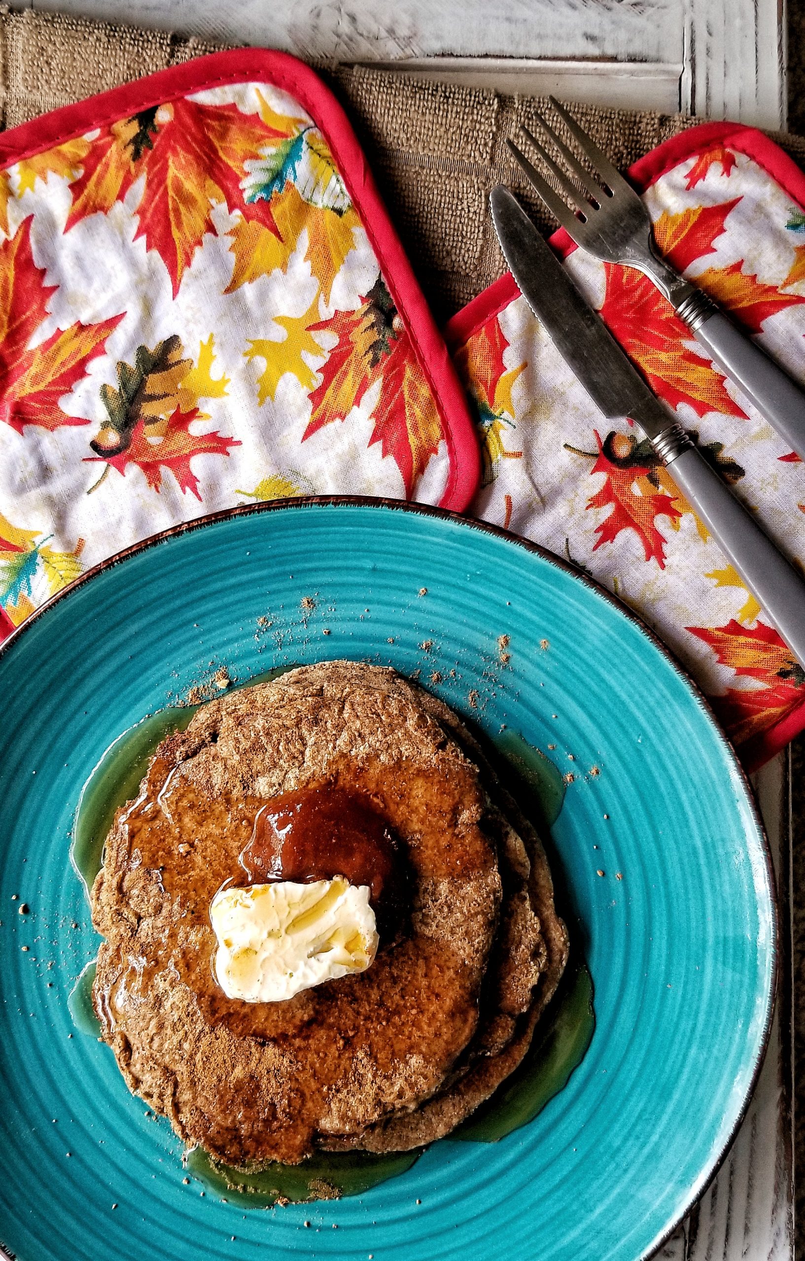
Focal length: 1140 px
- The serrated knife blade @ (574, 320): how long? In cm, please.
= 10.1
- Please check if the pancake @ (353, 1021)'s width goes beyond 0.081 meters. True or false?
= True
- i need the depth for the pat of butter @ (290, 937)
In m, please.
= 0.323
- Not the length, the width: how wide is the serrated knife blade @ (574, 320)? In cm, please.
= 1.7
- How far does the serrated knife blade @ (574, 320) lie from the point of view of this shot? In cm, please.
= 39.6
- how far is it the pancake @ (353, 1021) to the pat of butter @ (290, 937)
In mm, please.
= 40
